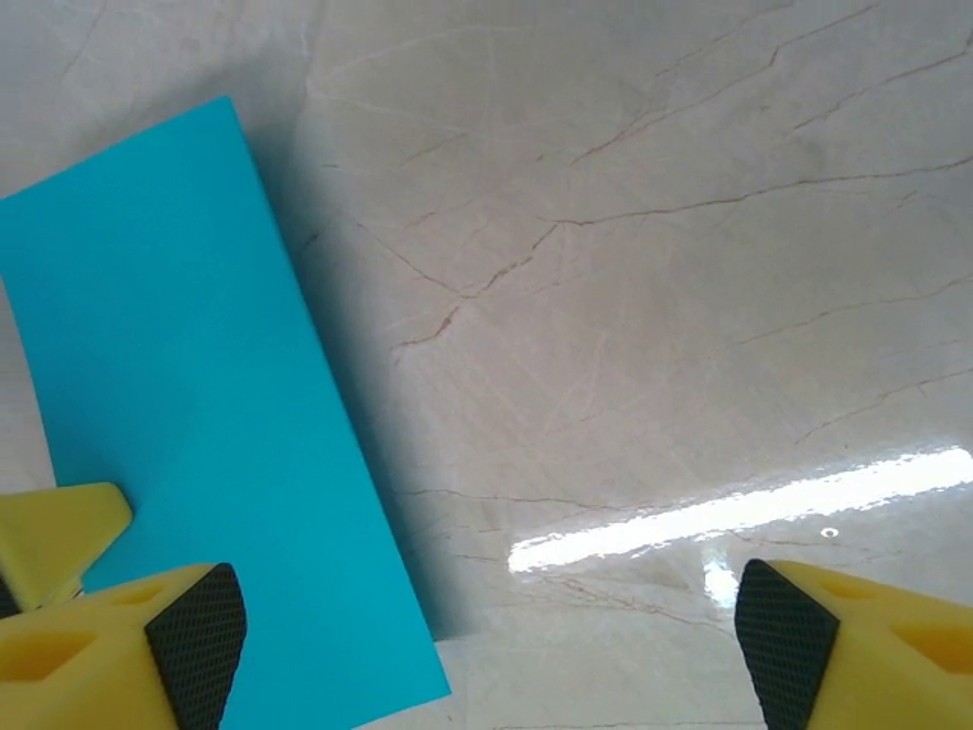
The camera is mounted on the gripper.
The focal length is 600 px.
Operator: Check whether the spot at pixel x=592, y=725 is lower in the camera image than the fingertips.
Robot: Yes.
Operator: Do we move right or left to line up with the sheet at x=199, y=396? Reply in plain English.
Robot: Left, no doubt.
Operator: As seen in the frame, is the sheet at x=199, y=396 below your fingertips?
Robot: No.
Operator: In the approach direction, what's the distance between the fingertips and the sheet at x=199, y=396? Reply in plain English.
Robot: 9.7 cm or so.
